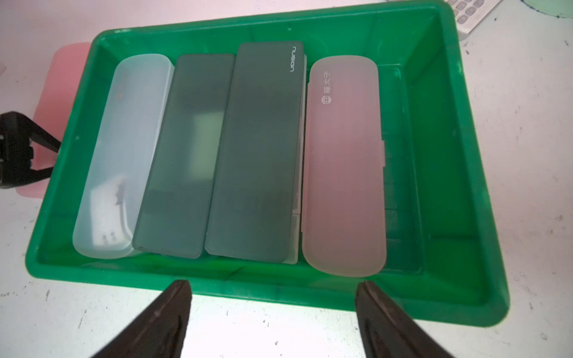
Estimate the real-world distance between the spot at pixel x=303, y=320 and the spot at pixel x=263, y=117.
About 188mm.

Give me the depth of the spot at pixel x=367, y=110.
About 212mm.

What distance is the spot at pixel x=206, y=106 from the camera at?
About 213mm.

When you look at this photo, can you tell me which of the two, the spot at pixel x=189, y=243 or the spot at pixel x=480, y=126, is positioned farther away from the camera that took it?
The spot at pixel x=480, y=126.

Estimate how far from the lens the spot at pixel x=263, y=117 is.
About 199mm.

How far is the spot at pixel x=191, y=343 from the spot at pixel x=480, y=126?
About 366mm.

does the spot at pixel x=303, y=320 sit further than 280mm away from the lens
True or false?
False.

